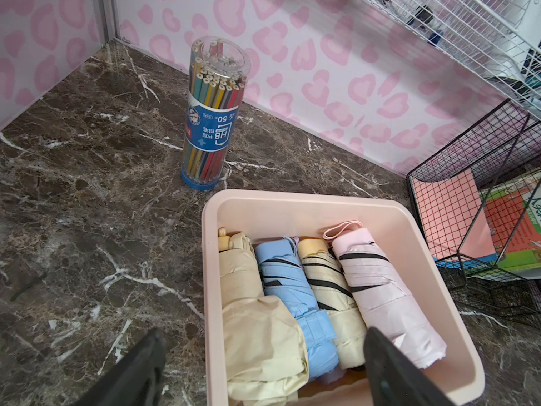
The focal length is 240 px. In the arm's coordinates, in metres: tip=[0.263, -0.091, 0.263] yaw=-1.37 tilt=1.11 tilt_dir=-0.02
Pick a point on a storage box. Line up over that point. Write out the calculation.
Storage box: at (272, 215)
Going straight down, the gripper lands at: (206, 356)
Gap right in the image ≈ 0.068 m
Gap up in the image ≈ 0.142 m
Image right, in the arm's axes = (cos(yaw), sin(yaw)) = (cos(-1.37), sin(-1.37)) = (0.199, -0.980)
Image up, in the arm's axes = (-sin(yaw), cos(yaw)) = (0.980, 0.199)
Move = gap right × image right + gap up × image up = 0.068 × (0.199, -0.980) + 0.142 × (0.980, 0.199) = (0.153, -0.038) m
Target = tip + move = (0.263, -0.091) + (0.153, -0.038) = (0.416, -0.129) m
Distance to move = √(0.153² + (-0.038)²) = 0.158 m
Lined up before moving (within 0.02 m)? 0.158 ≥ 0.02, so no
